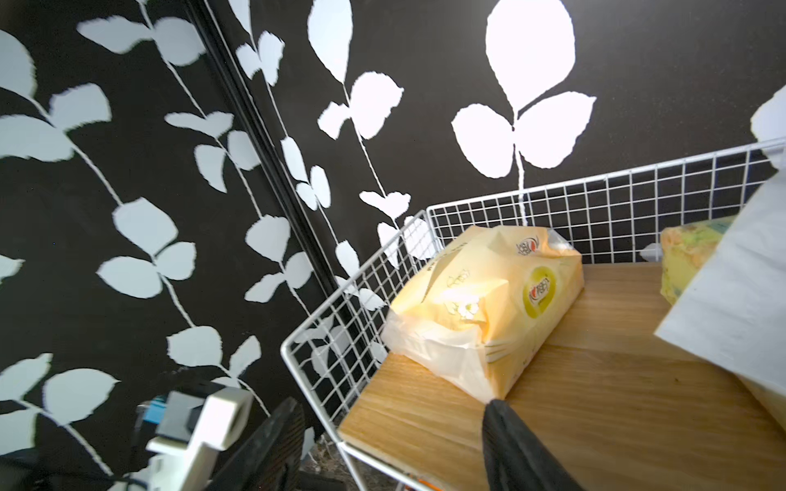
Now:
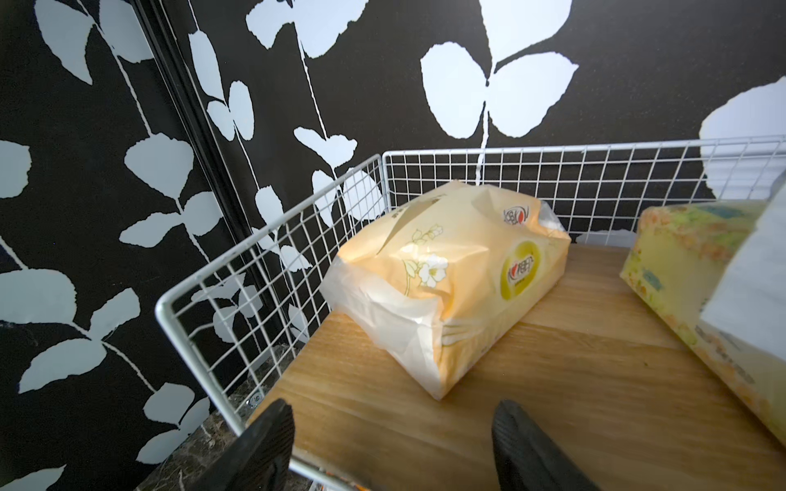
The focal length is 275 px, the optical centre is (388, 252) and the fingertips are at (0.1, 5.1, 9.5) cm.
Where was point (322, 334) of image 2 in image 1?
[387, 364]
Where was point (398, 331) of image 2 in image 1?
[450, 359]
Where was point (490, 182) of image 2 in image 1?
[522, 218]
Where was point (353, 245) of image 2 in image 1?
[403, 298]
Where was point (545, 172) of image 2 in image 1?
[574, 202]
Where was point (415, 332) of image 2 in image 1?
[464, 356]
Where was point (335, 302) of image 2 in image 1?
[395, 347]
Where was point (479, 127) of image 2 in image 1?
[514, 165]
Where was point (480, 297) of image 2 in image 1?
[510, 319]
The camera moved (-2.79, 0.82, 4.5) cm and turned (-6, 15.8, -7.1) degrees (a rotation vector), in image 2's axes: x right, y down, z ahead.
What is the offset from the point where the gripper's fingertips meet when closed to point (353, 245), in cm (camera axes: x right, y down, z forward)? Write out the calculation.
In image 1: (403, 298)
Lens distortion: small
Without the rotation = (403, 298) rotated by (6, -15.8, 7.1) degrees = (322, 266)
Parallax in x = 322 - 353 = -31 px
Pixels from centre = 322 - 388 = -66 px
Depth = (focal length · move right - pixels from centre · move ahead) / parallax = (275 · (-2.79) - (-66) · 4.5) / (-31) = (-767.25 - (-297)) / (-31) = -470.25 / (-31) = 15.2 cm
Right of the camera = (x - centre x) · depth / focal length = (353 - 388) · 15.2 / 275 = -1.9 cm
Down from the camera = (y - centre y) · depth / focal length = (245 - 252) · 15.2 / 275 = -0.4 cm
Offset = (right, down, depth) - fingertips = (-1.9, -0.4, 15.2) - (0.1, 5.1, 9.5) = (-2.0, -5.5, 5.7) cm
Would closing now pinch that exact spot? no
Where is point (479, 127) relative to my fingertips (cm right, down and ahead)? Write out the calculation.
In image 1: (514, 165)
Lens distortion: small
Without the rotation = (514, 165) rotated by (6, -15.8, 7.1) degrees = (444, 152)
Parallax in x = 444 - 479 = -35 px
Pixels from centre = 444 - 388 = 56 px
Depth = (focal length · move right - pixels from centre · move ahead) / parallax = (275 · (-2.79) - 56 · 4.5) / (-35) = (-767.25 - 252) / (-35) = -1019.25 / (-35) = 29.1 cm
Right of the camera ≈ 9.6 cm
Down from the camera ≈ -12.3 cm
Offset = (right, down, depth) - fingertips = (9.6, -12.3, 29.1) - (0.1, 5.1, 9.5) = (9.5, -17.4, 19.6) cm
Would closing now pinch that exact spot? no
